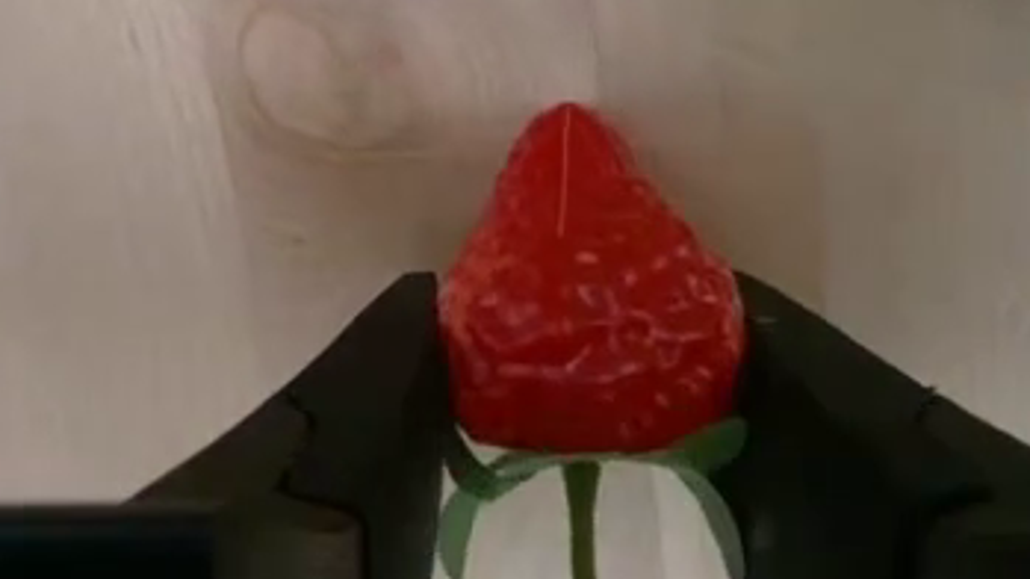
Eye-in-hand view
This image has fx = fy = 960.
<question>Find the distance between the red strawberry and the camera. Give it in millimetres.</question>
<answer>From where the picture was taken, the red strawberry is about 77 mm away.</answer>
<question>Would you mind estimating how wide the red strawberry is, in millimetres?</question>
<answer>The breadth of the red strawberry is about 24 mm.</answer>
